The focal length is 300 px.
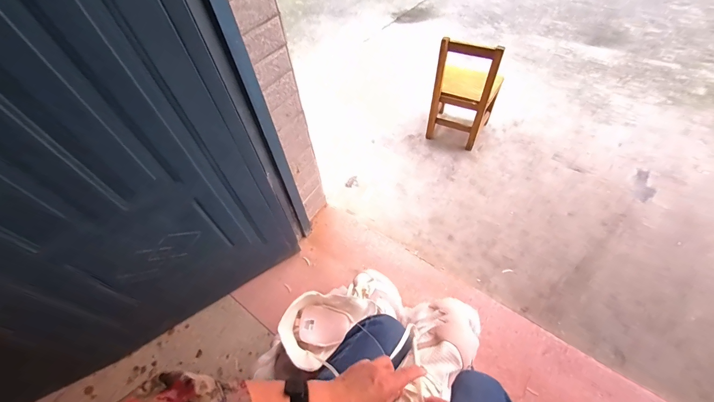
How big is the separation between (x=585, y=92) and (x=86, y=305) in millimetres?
2505

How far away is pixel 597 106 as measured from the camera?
1.740 metres

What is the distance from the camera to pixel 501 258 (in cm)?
111.4

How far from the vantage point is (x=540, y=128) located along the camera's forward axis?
5.322 feet

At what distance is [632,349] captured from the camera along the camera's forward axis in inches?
35.58

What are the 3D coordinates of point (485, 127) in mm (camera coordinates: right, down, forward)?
(694, -398, 1641)

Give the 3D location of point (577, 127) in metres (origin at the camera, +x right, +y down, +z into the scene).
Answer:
(1.162, -0.388, 1.600)

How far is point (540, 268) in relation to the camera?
42.52 inches

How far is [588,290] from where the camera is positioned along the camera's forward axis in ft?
3.414

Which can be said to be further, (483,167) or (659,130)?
(659,130)

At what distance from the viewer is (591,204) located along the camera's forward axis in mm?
1263

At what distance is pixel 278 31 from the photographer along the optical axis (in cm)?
71.0

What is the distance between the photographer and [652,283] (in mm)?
1045

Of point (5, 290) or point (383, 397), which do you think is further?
point (5, 290)

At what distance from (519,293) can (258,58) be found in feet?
3.457

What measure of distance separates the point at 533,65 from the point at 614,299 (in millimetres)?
1741

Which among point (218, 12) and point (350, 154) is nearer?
point (218, 12)

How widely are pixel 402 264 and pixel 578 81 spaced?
182.5 centimetres

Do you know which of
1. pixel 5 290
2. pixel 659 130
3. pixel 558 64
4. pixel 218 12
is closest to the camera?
pixel 218 12

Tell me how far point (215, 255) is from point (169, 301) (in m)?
0.187

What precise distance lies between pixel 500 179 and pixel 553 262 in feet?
1.425

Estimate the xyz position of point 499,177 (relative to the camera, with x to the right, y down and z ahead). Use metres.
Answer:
(0.651, -0.109, 1.390)

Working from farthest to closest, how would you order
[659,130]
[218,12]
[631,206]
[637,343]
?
[659,130], [631,206], [637,343], [218,12]
